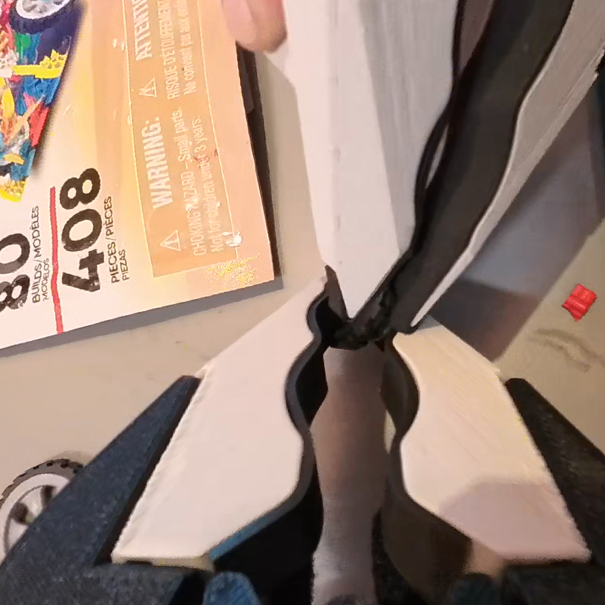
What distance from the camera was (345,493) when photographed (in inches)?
5.60

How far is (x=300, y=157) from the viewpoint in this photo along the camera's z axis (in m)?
0.179

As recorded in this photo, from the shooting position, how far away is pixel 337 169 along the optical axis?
0.080 metres

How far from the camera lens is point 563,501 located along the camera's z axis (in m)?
0.063

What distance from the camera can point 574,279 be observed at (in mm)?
135

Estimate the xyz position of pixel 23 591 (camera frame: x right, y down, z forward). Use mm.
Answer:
(-34, 37, 62)

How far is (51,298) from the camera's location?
193mm

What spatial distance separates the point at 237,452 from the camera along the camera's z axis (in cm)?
7.8

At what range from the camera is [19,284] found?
20.1 centimetres

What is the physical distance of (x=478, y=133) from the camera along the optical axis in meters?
0.089
